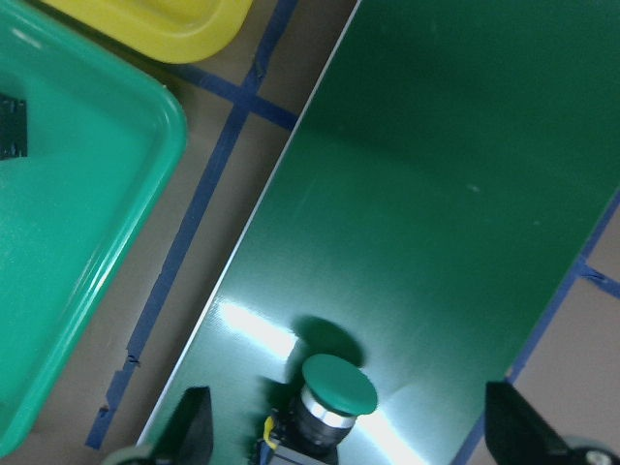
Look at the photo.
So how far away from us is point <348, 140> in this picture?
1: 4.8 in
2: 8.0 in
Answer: 2
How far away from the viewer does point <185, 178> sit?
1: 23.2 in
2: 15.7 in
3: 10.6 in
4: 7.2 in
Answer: 3
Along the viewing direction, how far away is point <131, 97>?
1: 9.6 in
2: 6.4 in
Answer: 1
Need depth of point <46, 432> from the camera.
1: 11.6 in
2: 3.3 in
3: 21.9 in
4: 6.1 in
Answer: 1
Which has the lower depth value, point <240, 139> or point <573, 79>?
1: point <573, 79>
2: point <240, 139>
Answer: 1
